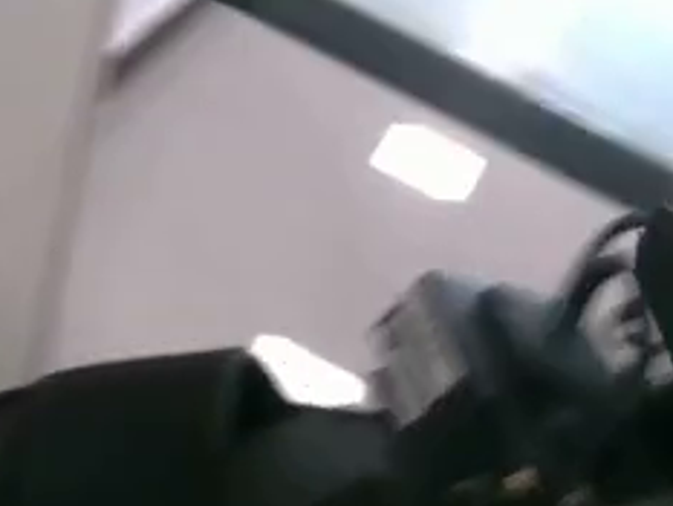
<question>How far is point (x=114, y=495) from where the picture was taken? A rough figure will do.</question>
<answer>Roughly 27 cm</answer>
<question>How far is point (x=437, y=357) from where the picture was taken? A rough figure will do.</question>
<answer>Roughly 22 cm</answer>
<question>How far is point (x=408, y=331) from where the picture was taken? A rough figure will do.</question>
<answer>Roughly 23 cm</answer>
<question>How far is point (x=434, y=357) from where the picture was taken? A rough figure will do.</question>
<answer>Roughly 22 cm</answer>
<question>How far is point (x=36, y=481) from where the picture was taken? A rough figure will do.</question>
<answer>Roughly 28 cm</answer>
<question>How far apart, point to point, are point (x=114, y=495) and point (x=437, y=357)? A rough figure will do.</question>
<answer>Roughly 11 cm</answer>
